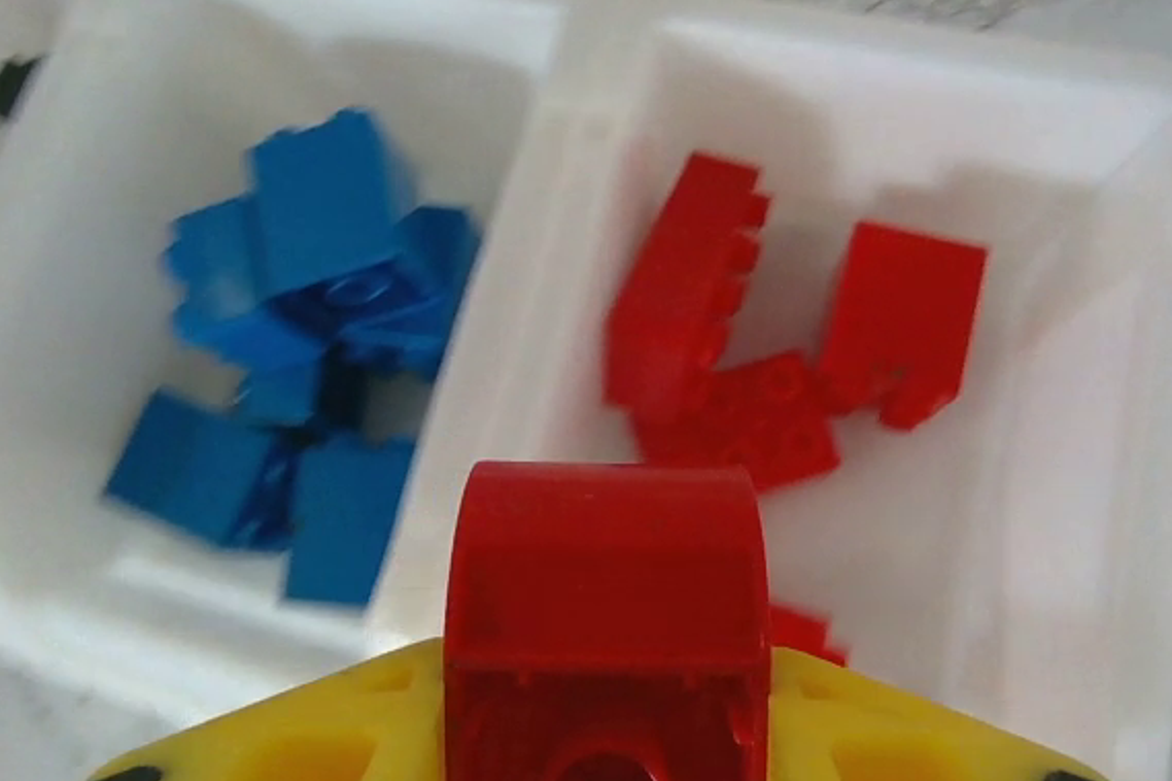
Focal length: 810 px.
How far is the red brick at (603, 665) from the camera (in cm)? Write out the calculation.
Real span: about 3.0 cm
Opposite edges: (445, 663), (769, 668)
Span in pixels = sqrt((769 - 445)^2 + (668 - 663)^2) = 324 px
Depth = focal length * real span / span in pixels = 810 * 3.0 / 324 = 7.5 cm
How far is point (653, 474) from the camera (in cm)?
9.1
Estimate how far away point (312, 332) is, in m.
0.198
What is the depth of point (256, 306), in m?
0.179
